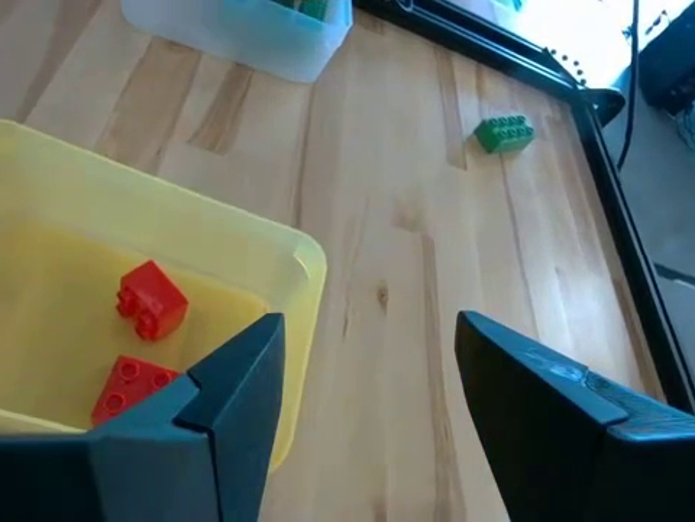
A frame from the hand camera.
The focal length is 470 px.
What's the depth to the yellow tray at pixel 49,189?
(a) 40.3 centimeters (b) 24.6 centimeters

(b) 24.6 centimeters

What's the depth to pixel 177,167?
(a) 129.1 centimeters (b) 16.5 centimeters (c) 65.0 centimeters (d) 32.7 centimeters

(d) 32.7 centimeters

What's the depth to pixel 694,179?
(a) 271.2 centimeters (b) 1114.1 centimeters (c) 549.6 centimeters (d) 133.8 centimeters

(a) 271.2 centimeters

What's the depth to pixel 537,400?
(a) 2.3 centimeters (b) 7.7 centimeters (c) 4.2 centimeters (d) 14.1 centimeters

(b) 7.7 centimeters

What's the depth to pixel 556,32?
(a) 34.6 centimeters (b) 67.9 centimeters

(b) 67.9 centimeters

What's the depth to pixel 225,350?
(a) 4.1 centimeters (b) 17.6 centimeters (c) 8.5 centimeters

(c) 8.5 centimeters

